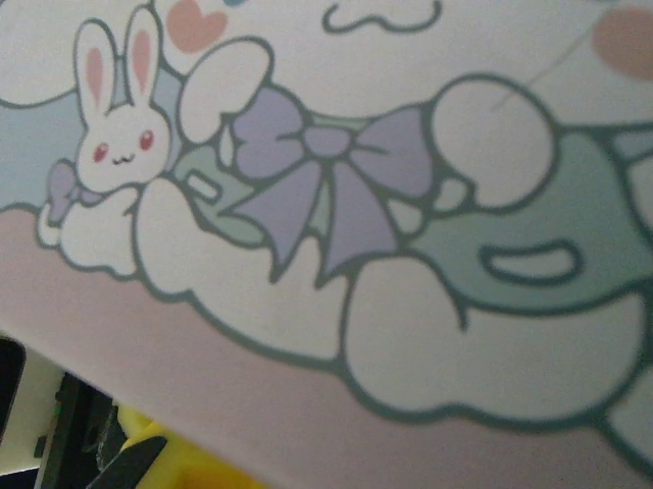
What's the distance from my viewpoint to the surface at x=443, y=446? Roughly 5.8 centimeters.
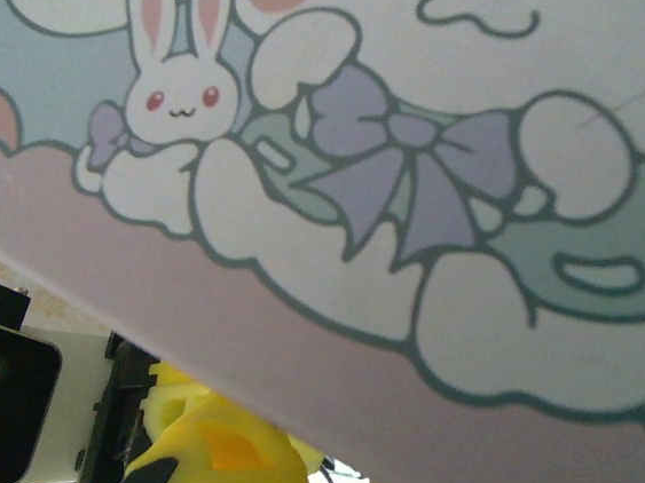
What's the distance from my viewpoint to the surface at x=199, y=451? Roughly 6.6 centimeters.
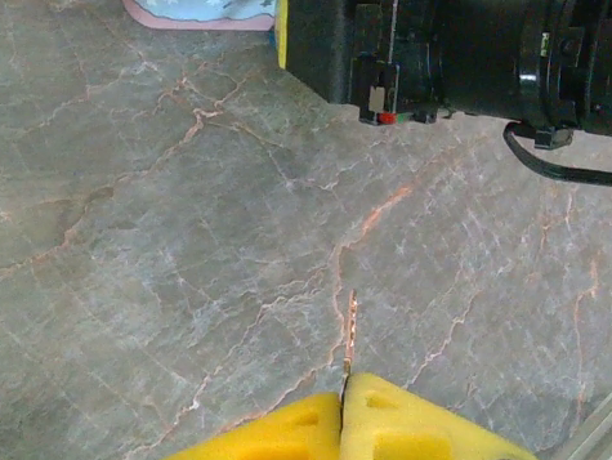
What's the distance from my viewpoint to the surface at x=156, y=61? Roughly 22.2 centimeters.
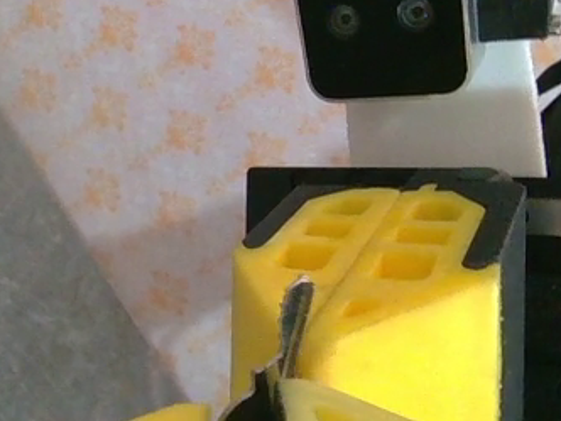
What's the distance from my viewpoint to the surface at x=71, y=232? Roughly 72.4 centimeters.
